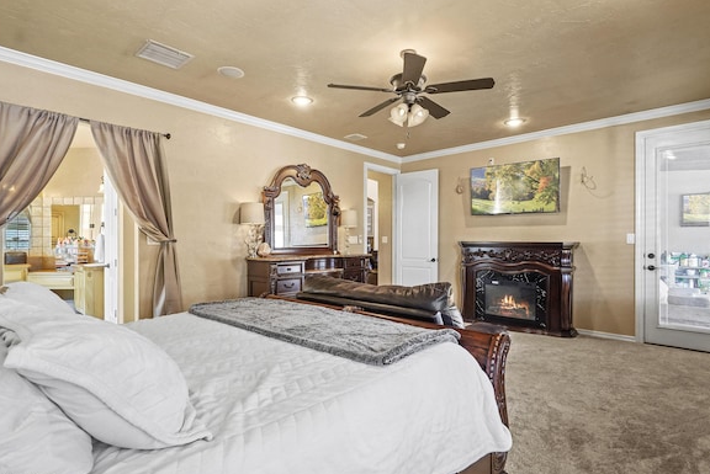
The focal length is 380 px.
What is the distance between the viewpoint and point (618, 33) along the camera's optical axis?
2.66 m

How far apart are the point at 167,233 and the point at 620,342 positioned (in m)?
5.12

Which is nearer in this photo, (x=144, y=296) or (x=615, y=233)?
(x=144, y=296)

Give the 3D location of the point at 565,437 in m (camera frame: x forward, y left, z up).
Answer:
(2.27, -1.27, -1.21)

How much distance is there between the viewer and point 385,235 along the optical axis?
6959 millimetres

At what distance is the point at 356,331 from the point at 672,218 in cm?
430

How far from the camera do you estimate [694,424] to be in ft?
7.84

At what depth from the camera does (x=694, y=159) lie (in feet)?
13.3

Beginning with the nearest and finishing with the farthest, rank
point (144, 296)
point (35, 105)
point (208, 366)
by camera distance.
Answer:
point (208, 366) → point (35, 105) → point (144, 296)

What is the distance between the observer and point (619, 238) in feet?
14.9

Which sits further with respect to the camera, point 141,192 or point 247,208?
point 247,208

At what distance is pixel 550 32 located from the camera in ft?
8.70

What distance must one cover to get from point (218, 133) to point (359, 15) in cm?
239

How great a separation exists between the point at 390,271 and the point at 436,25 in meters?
4.72

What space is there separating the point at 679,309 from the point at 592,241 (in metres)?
1.13

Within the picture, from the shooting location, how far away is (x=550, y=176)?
196 inches

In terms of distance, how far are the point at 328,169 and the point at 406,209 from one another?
1712mm

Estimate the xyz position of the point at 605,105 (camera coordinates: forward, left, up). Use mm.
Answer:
(4078, -2700, 1416)

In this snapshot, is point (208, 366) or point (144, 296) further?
point (144, 296)

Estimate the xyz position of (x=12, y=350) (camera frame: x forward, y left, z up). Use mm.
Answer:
(765, 671, -223)

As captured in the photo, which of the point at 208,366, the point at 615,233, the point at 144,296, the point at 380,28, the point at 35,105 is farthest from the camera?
the point at 615,233

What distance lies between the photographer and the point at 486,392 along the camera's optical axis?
1.55 metres

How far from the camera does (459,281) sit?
234 inches
